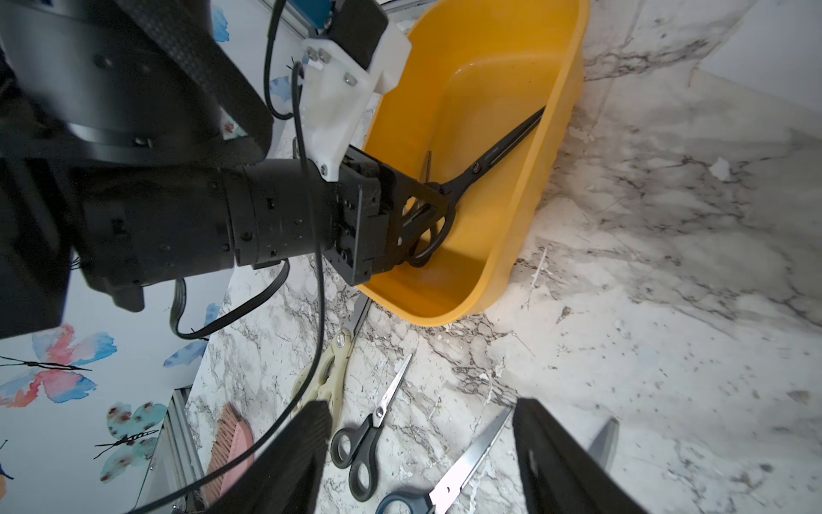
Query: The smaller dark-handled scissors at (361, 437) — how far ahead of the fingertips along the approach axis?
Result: ~11.1 centimetres.
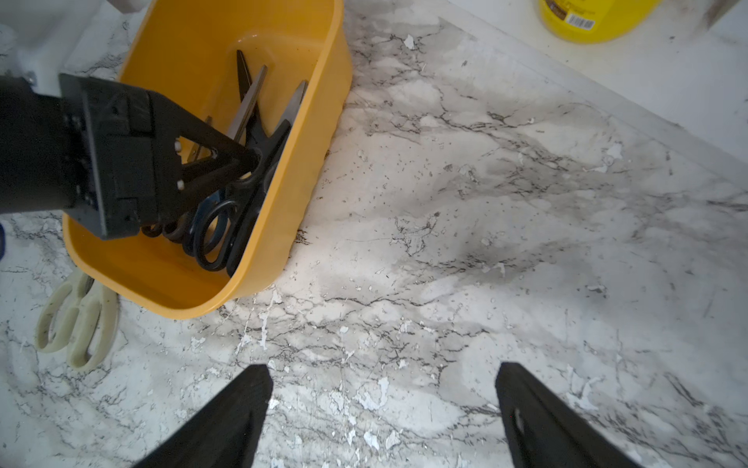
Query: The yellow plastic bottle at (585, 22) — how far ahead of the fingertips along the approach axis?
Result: ~14.1 centimetres.
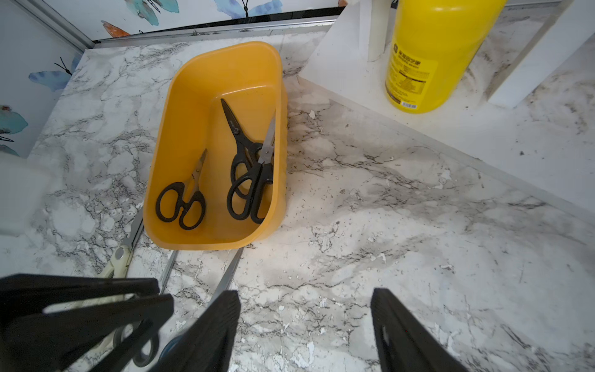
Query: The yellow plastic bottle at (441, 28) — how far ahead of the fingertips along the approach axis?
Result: ~12.3 centimetres.
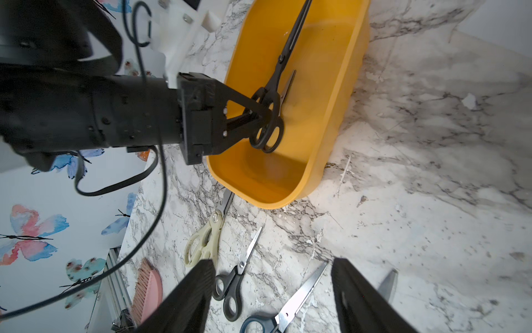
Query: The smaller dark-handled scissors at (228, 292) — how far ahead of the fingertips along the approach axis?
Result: ~10.6 centimetres.
